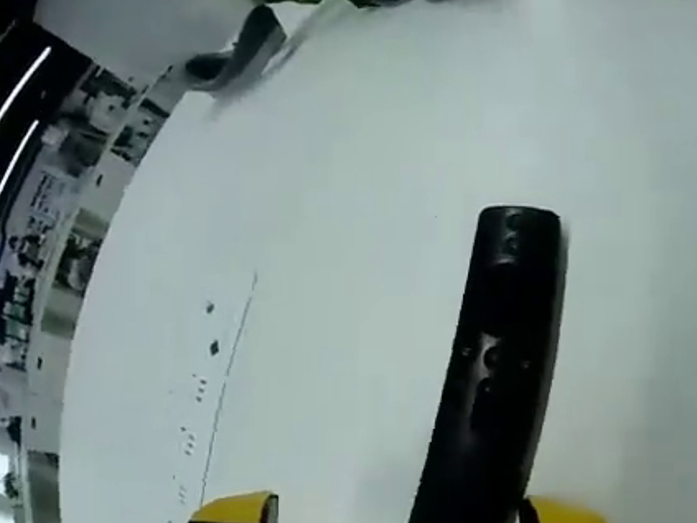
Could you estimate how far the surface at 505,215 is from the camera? 0.144 meters
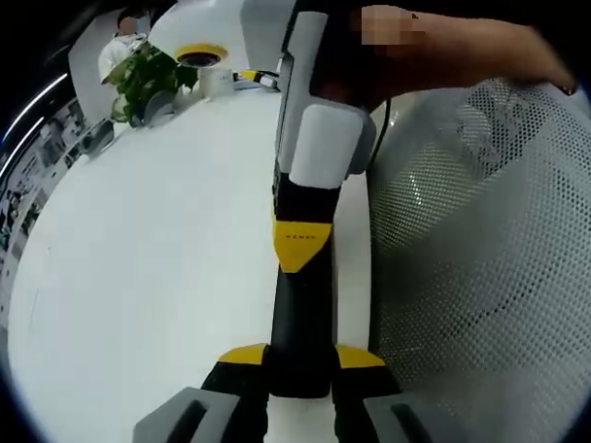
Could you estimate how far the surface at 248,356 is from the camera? 0.082 meters
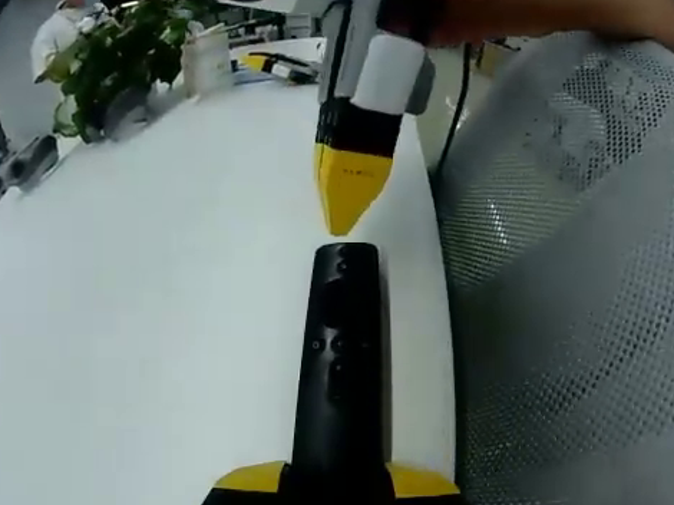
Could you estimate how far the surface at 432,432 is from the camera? 0.117 meters
